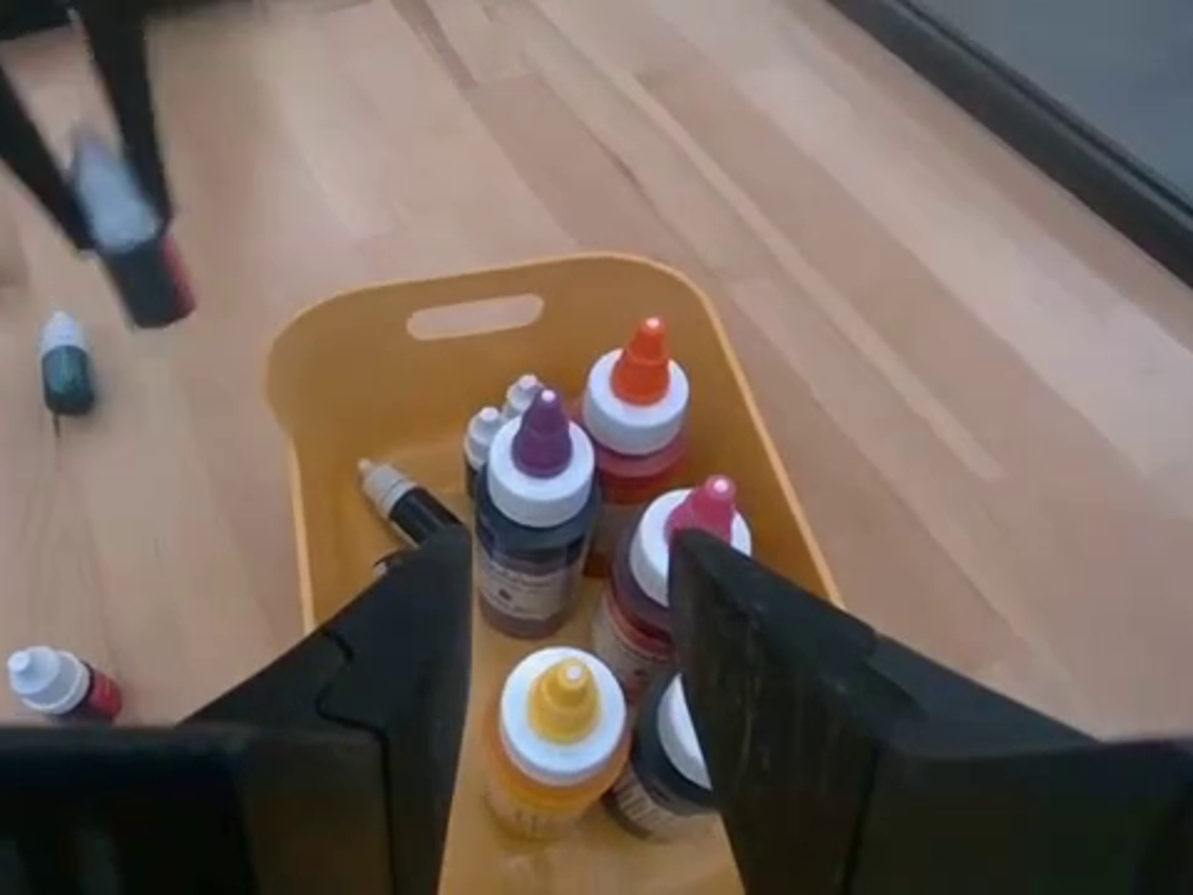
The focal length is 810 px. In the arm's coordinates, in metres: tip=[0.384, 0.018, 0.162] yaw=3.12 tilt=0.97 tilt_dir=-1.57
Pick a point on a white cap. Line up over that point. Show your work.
White cap: at (555, 761)
Spot straight below the gripper: (554, 741)
Error right in the picture ≈ 0.000 m
Error up in the picture ≈ -0.004 m
Picture right, in the arm's axes = (cos(yaw), sin(yaw)) = (cos(3.12), sin(3.12)) = (-1.000, 0.022)
Picture up, in the arm's axes = (-sin(yaw), cos(yaw)) = (-0.022, -1.000)
Move = error right * picture right + error up * picture up = 0.000 * (-1.000, 0.022) + (-0.004) * (-0.022, -1.000) = (0.000, 0.004) m
Goal = tip + move = (0.384, 0.018) + (0.000, 0.004) = (0.384, 0.022) m
Distance to move = sqrt(0.000^2 + 0.004^2) = 0.004 m
Lined up to begin with (within 0.02 m)? 0.004 < 0.02, so yes
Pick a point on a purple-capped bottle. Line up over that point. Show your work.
Purple-capped bottle: at (538, 498)
Spot straight below the gripper: (554, 741)
Error right in the picture ≈ -0.001 m
Error up in the picture ≈ 0.057 m
Picture right, in the arm's axes = (cos(yaw), sin(yaw)) = (cos(3.12), sin(3.12)) = (-1.000, 0.022)
Picture up, in the arm's axes = (-sin(yaw), cos(yaw)) = (-0.022, -1.000)
Move = error right * picture right + error up * picture up = -0.001 * (-1.000, 0.022) + 0.057 * (-0.022, -1.000) = (0.000, -0.057) m
Goal = tip + move = (0.384, 0.018) + (0.000, -0.057) = (0.384, -0.039) m
Distance to move = sqrt(0.000^2 + (-0.057)^2) = 0.057 m
Lined up to begin with (within 0.02 m)? 0.057 >= 0.02, so no
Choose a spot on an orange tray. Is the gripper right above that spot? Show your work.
Orange tray: at (406, 351)
Spot straight below the gripper: (554, 741)
Error right in the picture ≈ -0.043 m
Error up in the picture ≈ 0.139 m
Picture right, in the arm's axes = (cos(yaw), sin(yaw)) = (cos(3.12), sin(3.12)) = (-1.000, 0.022)
Picture up, in the arm's axes = (-sin(yaw), cos(yaw)) = (-0.022, -1.000)
Move = error right * picture right + error up * picture up = -0.043 * (-1.000, 0.022) + 0.139 * (-0.022, -1.000) = (0.040, -0.140) m
Goal = tip + move = (0.384, 0.018) + (0.040, -0.140) = (0.424, -0.122) m
Distance to move = sqrt(0.040^2 + (-0.140)^2) = 0.146 m
Lined up (within 0.02 m)? 0.146 >= 0.02, so no
